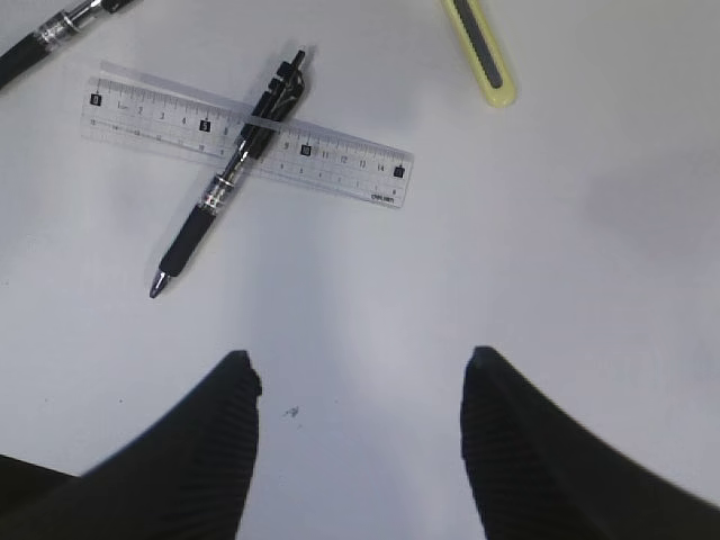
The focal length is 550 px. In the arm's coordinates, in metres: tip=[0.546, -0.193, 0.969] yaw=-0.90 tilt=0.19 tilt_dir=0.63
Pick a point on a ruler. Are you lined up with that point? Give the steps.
Ruler: at (128, 115)
Going straight down, the gripper lands at: (347, 218)
Error right in the picture ~ -0.104 m
Error up in the picture ~ 0.053 m
Picture right, in the arm's axes = (cos(yaw), sin(yaw)) = (cos(-0.90), sin(-0.90)) = (0.622, -0.783)
Picture up, in the arm's axes = (-sin(yaw), cos(yaw)) = (0.783, 0.622)
Move = error right * picture right + error up * picture up = -0.104 * (0.622, -0.783) + 0.053 * (0.783, 0.622) = (-0.023, 0.114) m
Target = tip + move = (0.546, -0.193) + (-0.023, 0.114) = (0.523, -0.079) m
Length of the move = sqrt((-0.023)**2 + 0.114**2) = 0.116 m
Lined up (within 0.02 m)? 0.116 >= 0.02, so no
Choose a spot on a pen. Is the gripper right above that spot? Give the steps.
Pen: at (286, 87)
Going straight down, the gripper lands at: (347, 218)
Error right in the picture ~ -0.030 m
Error up in the picture ~ 0.067 m
Picture right, in the arm's axes = (cos(yaw), sin(yaw)) = (cos(-0.90), sin(-0.90)) = (0.622, -0.783)
Picture up, in the arm's axes = (-sin(yaw), cos(yaw)) = (0.783, 0.622)
Move = error right * picture right + error up * picture up = -0.030 * (0.622, -0.783) + 0.067 * (0.783, 0.622) = (0.034, 0.065) m
Target = tip + move = (0.546, -0.193) + (0.034, 0.065) = (0.580, -0.128) m
Length of the move = sqrt(0.034**2 + 0.065**2) = 0.073 m
Lined up (within 0.02 m)? 0.073 >= 0.02, so no
